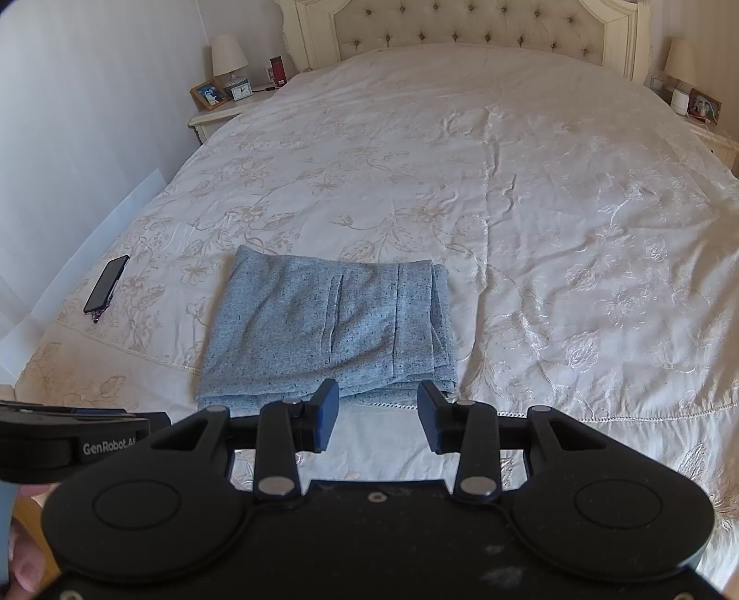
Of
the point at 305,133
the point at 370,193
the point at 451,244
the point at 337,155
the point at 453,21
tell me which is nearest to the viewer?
the point at 451,244

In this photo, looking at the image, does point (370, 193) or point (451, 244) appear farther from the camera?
point (370, 193)

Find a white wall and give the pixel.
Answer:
[69, 138]

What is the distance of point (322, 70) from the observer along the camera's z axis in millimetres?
1300

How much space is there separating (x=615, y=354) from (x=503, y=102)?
0.89 metres

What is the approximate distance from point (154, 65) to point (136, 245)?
1.23 metres

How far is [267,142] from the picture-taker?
2.782 ft

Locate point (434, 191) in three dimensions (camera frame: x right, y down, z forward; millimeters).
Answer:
(100, -215, 589)

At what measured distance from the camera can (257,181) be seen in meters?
0.70

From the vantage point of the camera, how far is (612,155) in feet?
2.08

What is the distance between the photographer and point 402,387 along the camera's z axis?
367mm

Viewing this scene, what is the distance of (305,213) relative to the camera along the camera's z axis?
0.59m

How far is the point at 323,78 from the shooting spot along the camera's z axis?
3.871ft

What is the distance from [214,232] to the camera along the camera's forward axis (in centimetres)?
60.1

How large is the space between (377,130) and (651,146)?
0.78 meters

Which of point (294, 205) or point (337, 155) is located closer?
point (294, 205)

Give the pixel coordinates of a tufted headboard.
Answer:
[467, 27]

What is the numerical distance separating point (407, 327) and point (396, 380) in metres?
0.08

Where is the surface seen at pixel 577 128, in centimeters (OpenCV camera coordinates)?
(56.1, -51.5, 74.7)
